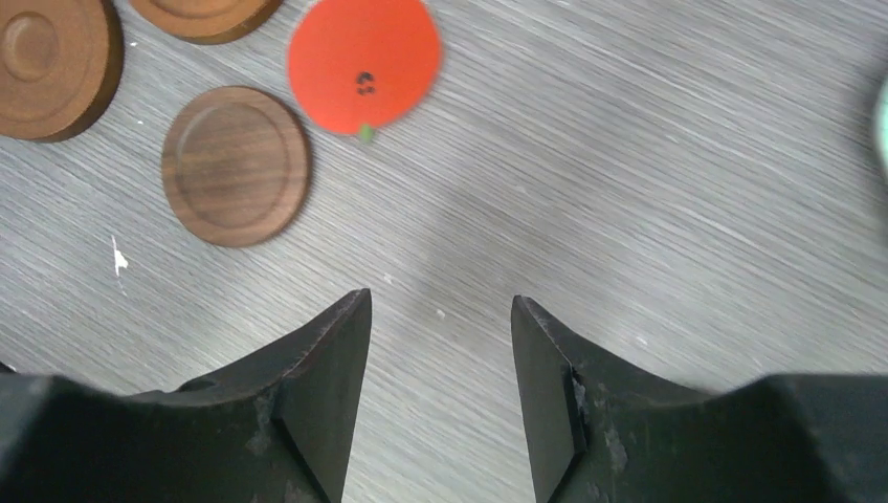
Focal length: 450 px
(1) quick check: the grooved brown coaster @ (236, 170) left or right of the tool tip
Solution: left
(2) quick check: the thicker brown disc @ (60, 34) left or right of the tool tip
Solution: left
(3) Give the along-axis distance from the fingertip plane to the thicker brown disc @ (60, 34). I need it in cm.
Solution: Roughly 17.9 cm.
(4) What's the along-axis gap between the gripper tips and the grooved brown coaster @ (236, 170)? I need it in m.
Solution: 0.114 m more.
